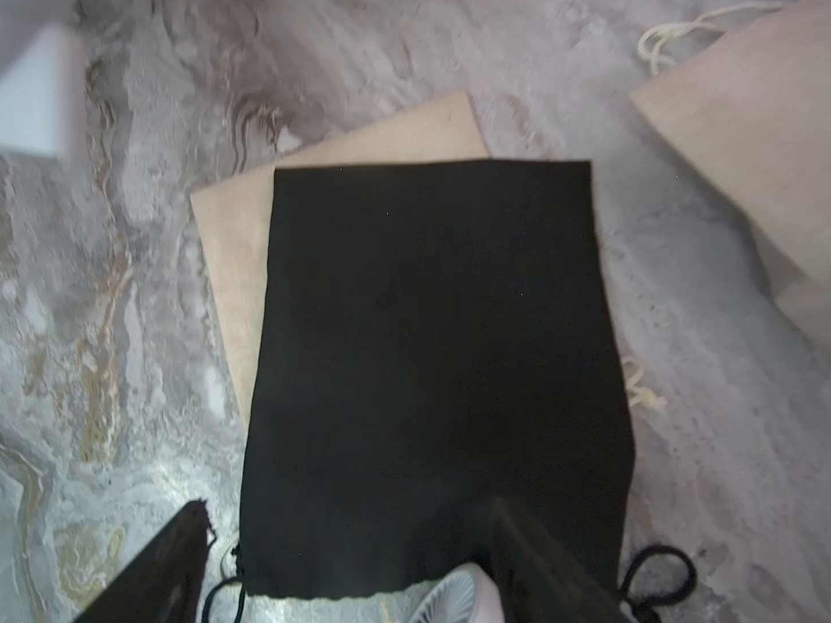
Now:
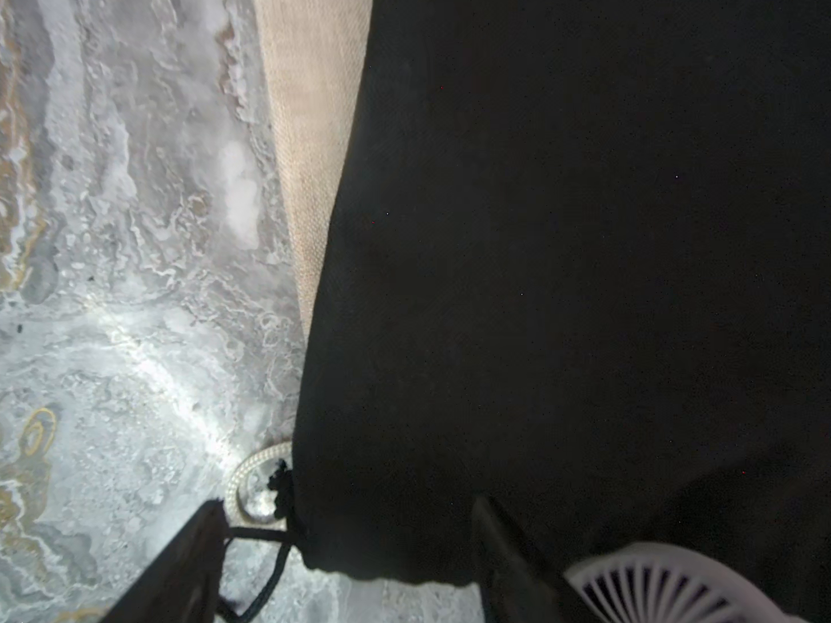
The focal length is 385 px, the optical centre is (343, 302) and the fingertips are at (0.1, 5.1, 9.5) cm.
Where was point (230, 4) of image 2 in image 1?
[206, 303]
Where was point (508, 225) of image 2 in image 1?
[339, 387]
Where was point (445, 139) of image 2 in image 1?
[300, 352]
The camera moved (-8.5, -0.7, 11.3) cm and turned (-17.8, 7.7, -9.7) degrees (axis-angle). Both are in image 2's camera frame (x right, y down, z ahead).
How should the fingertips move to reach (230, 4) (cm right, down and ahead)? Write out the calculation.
Same point in image 1: (206, 303)
Lens distortion: small, but non-square pixels can throw off triangulation
Depth by eye ≈ 12.5 cm
Right of the camera ≈ -3.7 cm
Down from the camera ≈ -9.0 cm
From the fingertips = (right, down, depth) − fingertips = (-3.7, -9.0, 12.5) − (0.1, 5.1, 9.5) = (-3.8, -14.1, 3.0) cm
Between the fingers? no
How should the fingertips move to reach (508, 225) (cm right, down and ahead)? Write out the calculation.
Same point in image 1: (339, 387)
Lens distortion: small
Corrected for the turn = (339, 387) rotated by (17.8, -7.7, 9.7) degrees = (283, 260)
Disparity in x = 283 − 508 = -225 px
Pixels from centre = 283 − 343 = -60 px
Depth = (focal length × move right − pixels from centre × move ahead) / disparity = (385 × (-8.5) − (-60) × 11.3) / (-225) = (-3272.5 − (-678)) / (-225) = -2594.5 / (-225) = 11.5 cm
Right of the camera = (x − centre x) × depth / focal length = (508 − 343) × 11.5 / 385 = 4.9 cm
Down from the camera = (y − centre y) × depth / focal length = (225 − 302) × 11.5 / 385 = -2.3 cm
From the fingertips = (right, down, depth) − fingertips = (4.9, -2.3, 11.5) − (0.1, 5.1, 9.5) = (4.8, -7.4, 2.0) cm
Between the fingers? no
